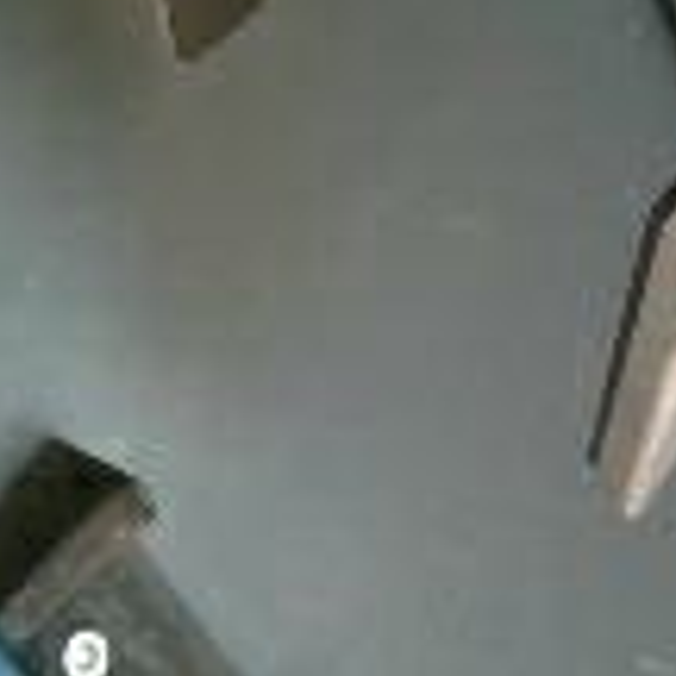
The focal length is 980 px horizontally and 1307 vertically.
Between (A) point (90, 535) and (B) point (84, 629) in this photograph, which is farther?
(B) point (84, 629)

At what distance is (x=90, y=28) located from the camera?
0.768 ft

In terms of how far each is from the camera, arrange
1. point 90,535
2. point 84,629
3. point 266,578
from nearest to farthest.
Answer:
1. point 90,535
2. point 84,629
3. point 266,578

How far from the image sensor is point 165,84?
9.54 inches

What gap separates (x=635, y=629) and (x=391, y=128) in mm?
147

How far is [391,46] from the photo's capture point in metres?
0.271

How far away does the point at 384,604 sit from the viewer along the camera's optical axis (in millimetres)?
271

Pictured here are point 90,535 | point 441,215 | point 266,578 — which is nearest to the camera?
point 90,535

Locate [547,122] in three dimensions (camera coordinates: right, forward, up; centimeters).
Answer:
(6.3, 29.5, 4.9)

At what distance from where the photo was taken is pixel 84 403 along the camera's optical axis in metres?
0.234

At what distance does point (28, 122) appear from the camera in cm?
22.7

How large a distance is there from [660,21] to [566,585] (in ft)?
0.457

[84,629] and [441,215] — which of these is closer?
[84,629]

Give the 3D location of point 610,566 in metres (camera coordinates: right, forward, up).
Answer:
(0.087, 0.308, -0.055)

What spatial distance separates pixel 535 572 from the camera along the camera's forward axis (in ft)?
0.966

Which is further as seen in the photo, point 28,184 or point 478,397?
point 478,397

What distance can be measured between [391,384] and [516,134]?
0.228 feet

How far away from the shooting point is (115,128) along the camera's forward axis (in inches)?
9.32

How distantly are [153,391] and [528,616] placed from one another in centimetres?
12.8

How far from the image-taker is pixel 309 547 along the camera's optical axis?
26.1cm

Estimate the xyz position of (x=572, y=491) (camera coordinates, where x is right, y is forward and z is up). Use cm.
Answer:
(7.3, 30.1, -3.6)

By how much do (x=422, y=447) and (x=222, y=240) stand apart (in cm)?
7.3

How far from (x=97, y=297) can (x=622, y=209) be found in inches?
6.58
